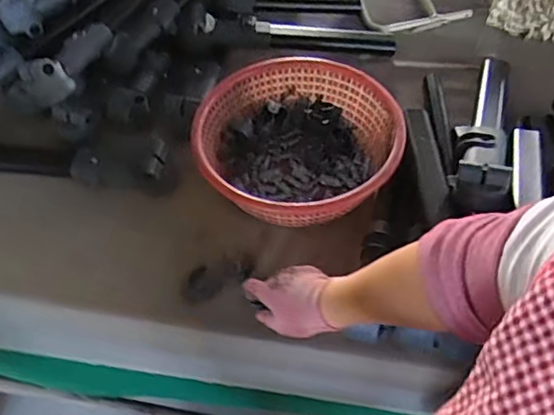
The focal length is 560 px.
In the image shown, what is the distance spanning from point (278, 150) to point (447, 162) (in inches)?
10.42

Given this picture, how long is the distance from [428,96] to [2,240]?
70.1 cm

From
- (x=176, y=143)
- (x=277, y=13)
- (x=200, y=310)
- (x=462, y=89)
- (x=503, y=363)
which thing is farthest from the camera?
(x=277, y=13)

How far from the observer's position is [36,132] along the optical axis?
3.080 feet

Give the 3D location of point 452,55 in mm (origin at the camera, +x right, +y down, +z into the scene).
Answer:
(329, -285, 1053)

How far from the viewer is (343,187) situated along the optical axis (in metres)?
0.863

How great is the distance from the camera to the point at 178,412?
122.2 centimetres

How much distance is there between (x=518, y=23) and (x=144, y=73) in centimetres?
69.8

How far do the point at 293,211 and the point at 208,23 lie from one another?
0.453 metres

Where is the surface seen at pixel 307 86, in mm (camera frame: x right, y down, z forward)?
(50, -200, 928)

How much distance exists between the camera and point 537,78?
1.021 m

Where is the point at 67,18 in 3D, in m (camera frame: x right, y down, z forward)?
(-0.360, -0.325, 0.965)

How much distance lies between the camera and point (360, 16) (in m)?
1.115

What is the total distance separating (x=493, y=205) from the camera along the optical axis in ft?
2.336

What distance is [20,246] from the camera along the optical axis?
2.665ft

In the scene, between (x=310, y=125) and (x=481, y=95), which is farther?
(x=481, y=95)

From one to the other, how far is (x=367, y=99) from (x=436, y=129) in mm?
120

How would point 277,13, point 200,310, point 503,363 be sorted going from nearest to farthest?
point 503,363, point 200,310, point 277,13

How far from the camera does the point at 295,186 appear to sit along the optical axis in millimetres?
865

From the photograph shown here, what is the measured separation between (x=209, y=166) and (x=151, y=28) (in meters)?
0.350

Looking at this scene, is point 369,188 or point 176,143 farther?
point 176,143

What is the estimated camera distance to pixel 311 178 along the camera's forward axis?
2.839ft

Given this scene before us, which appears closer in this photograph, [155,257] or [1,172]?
[155,257]
